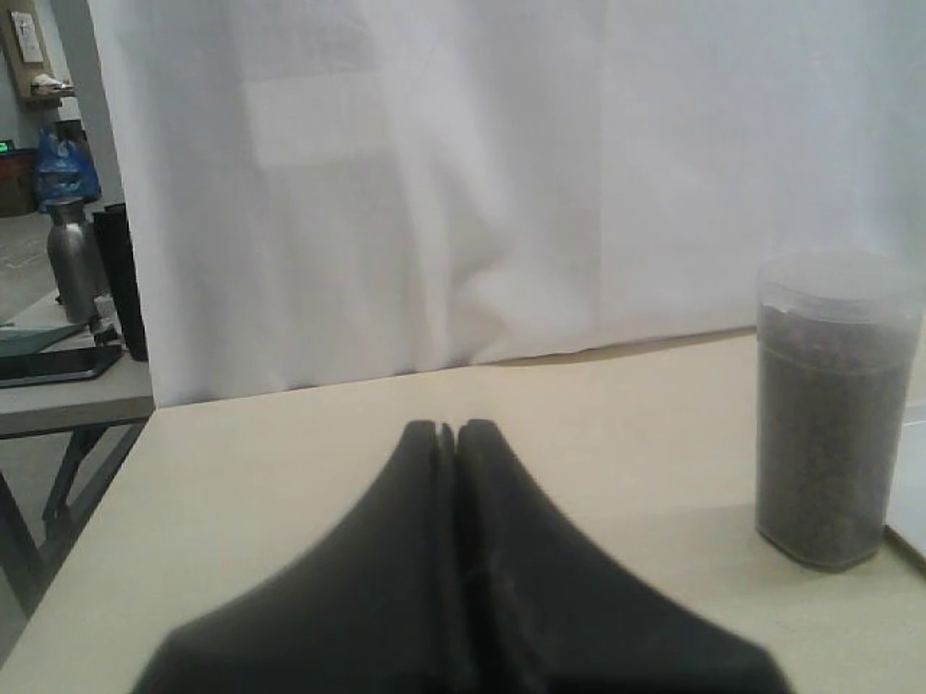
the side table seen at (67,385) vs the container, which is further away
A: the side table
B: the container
A

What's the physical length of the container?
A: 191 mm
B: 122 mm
A

